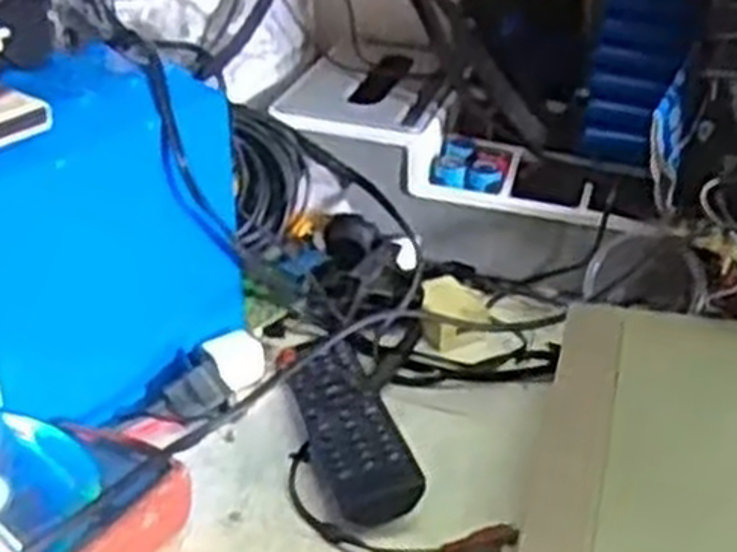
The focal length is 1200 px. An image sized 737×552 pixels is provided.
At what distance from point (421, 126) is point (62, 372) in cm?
28.1

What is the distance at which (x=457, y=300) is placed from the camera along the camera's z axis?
0.737m

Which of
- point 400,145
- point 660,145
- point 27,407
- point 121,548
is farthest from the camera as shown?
point 400,145

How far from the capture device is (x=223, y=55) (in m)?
0.806

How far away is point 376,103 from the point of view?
810 mm

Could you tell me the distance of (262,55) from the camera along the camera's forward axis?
2.691 feet

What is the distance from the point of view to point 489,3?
82.6 cm

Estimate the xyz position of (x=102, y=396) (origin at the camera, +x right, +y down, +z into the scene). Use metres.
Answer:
(-0.144, 0.066, 0.649)

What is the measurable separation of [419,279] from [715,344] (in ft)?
0.605

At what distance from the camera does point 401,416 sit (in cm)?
66.8

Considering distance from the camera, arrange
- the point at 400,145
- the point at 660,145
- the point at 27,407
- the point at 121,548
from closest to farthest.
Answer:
the point at 121,548, the point at 27,407, the point at 660,145, the point at 400,145

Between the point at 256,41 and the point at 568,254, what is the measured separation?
0.253 metres

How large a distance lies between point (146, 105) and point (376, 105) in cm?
22.1

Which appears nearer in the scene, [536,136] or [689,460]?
[689,460]

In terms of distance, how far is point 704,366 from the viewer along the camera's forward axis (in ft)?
2.038

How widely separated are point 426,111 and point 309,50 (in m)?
0.138

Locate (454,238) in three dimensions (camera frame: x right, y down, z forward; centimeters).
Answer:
(5.6, -2.4, 78.0)

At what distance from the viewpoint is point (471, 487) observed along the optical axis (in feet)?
2.002

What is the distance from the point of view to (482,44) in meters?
0.817

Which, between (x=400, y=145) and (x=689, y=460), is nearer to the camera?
(x=689, y=460)

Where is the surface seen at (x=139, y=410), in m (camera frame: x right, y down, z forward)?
(-0.127, 0.075, 0.664)

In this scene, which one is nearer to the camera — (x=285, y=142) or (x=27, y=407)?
(x=27, y=407)

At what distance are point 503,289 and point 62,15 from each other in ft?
1.133
